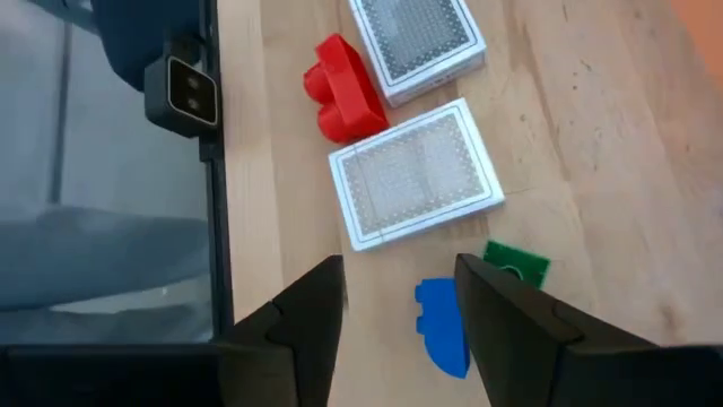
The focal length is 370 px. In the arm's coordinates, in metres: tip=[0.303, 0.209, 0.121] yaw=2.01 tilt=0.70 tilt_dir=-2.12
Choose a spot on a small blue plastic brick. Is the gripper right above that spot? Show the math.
Small blue plastic brick: at (443, 323)
Where the gripper would land: (462, 274)
Offset right in the picture ≈ -0.006 m
Offset up in the picture ≈ -0.024 m
Picture right, in the arm's axes = (cos(yaw), sin(yaw)) = (cos(2.01), sin(2.01)) = (-0.425, 0.905)
Picture up, in the arm's axes = (-sin(yaw), cos(yaw)) = (-0.905, -0.425)
Move = offset right × picture right + offset up × picture up = -0.006 × (-0.425, 0.905) + (-0.024) × (-0.905, -0.425) = (0.024, 0.005) m
New position = tip + move = (0.303, 0.209) + (0.024, 0.005) = (0.327, 0.214) m
Distance to move = √(0.024² + 0.005²) = 0.025 m
Lined up (within 0.02 m)? 0.025 ≥ 0.02, so no
